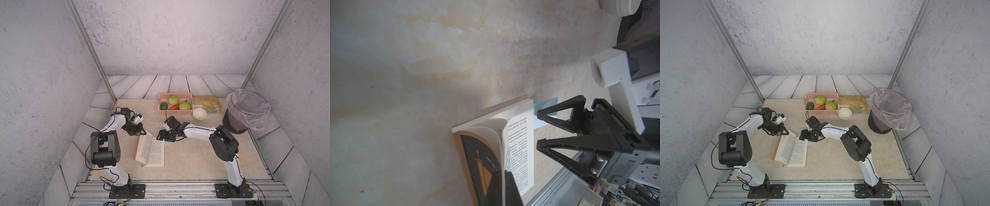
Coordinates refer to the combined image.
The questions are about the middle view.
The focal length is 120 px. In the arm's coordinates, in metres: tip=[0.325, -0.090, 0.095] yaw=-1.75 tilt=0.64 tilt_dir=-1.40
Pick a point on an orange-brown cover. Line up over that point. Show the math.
Orange-brown cover: at (472, 157)
Going straight down, the gripper lands at: (469, 138)
Gap right in the image ≈ 0.001 m
Gap up in the image ≈ -0.022 m
Image right, in the arm's axes = (cos(yaw), sin(yaw)) = (cos(-1.75), sin(-1.75)) = (-0.178, -0.984)
Image up, in the arm's axes = (-sin(yaw), cos(yaw)) = (0.984, -0.178)
Move = gap right * image right + gap up * image up = 0.001 * (-0.178, -0.984) + (-0.022) * (0.984, -0.178) = (-0.022, 0.003) m
New position = tip + move = (0.325, -0.090) + (-0.022, 0.003) = (0.303, -0.087) m
Length of the move = sqrt((-0.022)^2 + 0.003^2) = 0.022 m
Lined up to begin with (within 0.02 m)? 0.022 >= 0.02, so no
